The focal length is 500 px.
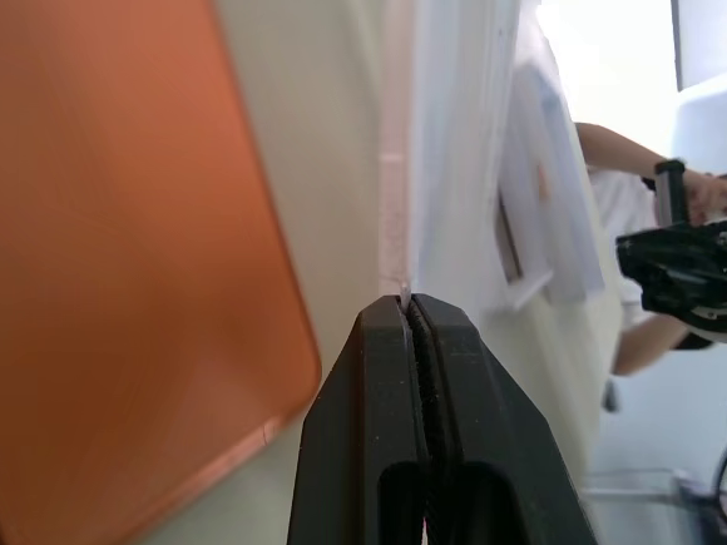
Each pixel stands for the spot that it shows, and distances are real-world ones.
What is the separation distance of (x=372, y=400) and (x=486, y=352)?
1.9 cm

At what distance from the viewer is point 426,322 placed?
0.264ft

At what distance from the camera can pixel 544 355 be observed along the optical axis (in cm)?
33.2

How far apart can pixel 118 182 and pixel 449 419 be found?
0.250 feet

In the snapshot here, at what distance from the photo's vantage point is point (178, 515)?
9.5cm

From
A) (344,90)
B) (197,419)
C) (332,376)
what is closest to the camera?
(332,376)

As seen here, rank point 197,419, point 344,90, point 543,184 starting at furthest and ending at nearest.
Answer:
point 543,184
point 344,90
point 197,419

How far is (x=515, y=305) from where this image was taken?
310 mm

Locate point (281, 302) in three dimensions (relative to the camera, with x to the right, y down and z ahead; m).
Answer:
(-0.020, 0.008, 0.123)

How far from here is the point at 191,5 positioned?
0.401 feet

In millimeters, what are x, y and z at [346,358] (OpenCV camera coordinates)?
(-3, 13, 77)

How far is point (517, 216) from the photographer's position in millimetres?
339

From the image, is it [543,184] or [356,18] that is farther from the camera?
[543,184]

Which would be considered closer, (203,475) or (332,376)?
(332,376)

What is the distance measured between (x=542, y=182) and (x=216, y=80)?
31.7cm

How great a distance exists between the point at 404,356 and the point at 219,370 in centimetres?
5.1

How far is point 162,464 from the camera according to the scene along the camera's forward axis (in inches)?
3.64

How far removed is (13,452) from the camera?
0.07m

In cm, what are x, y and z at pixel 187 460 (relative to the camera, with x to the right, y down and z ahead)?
(-3.5, 3.7, 9.7)

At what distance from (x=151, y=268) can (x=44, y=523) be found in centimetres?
4.6

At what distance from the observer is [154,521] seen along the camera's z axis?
9.1 cm

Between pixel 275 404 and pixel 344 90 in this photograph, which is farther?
pixel 344 90

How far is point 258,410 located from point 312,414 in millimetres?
53
